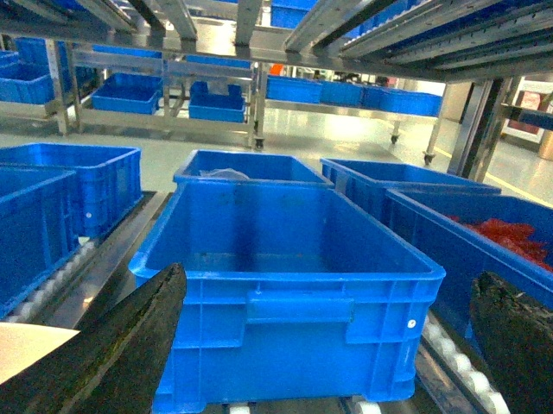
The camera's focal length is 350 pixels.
- L/R offset to the blue crate at pixel (285, 285) from the tips? Tell me briefly.
- From here, 9 millimeters to the left.
- How far in front of the end effector tip, along its axis, is the blue crate at pixel (285, 285)? Tell me briefly.
- That'd be 175 millimeters.
